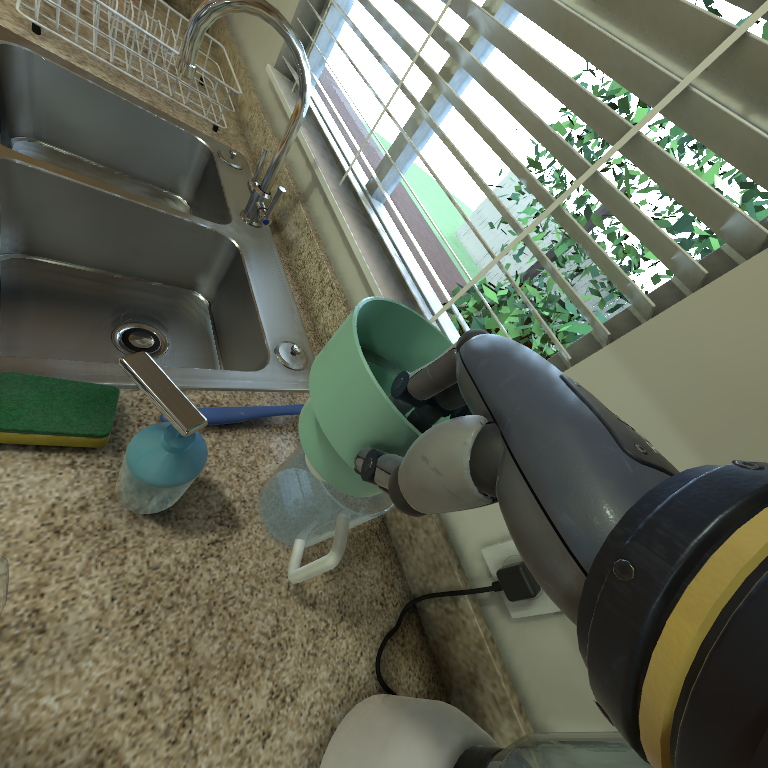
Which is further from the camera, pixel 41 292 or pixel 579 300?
pixel 41 292

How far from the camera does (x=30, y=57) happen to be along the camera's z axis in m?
0.651

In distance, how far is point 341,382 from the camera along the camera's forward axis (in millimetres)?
190

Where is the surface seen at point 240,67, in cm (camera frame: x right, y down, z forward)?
(-47.8, -105.5, 109.5)

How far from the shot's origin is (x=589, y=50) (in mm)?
415

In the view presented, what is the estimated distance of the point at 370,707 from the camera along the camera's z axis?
355 millimetres

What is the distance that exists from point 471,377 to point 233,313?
70.6cm

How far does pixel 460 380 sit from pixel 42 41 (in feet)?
3.851

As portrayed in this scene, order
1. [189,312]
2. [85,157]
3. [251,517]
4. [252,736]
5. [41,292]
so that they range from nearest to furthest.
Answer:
[252,736] < [251,517] < [41,292] < [189,312] < [85,157]

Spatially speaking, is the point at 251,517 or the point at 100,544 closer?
the point at 100,544

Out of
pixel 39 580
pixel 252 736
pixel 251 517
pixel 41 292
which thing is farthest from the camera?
pixel 41 292

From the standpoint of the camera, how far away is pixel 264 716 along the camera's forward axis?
32.9 centimetres

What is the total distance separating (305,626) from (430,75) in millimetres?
883

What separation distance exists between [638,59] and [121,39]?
127.0 cm

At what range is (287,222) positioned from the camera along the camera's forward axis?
0.829 m

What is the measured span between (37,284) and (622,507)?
859 mm

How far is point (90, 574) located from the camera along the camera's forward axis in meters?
0.309

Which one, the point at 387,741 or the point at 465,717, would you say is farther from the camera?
the point at 465,717

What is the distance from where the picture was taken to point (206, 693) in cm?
31.3

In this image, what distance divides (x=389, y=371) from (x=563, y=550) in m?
0.239

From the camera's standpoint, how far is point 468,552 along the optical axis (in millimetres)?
467

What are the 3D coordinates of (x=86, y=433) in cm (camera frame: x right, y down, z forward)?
(-30.8, 5.1, 34.0)

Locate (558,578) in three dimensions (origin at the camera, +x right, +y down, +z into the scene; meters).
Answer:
(0.036, 0.041, 0.069)
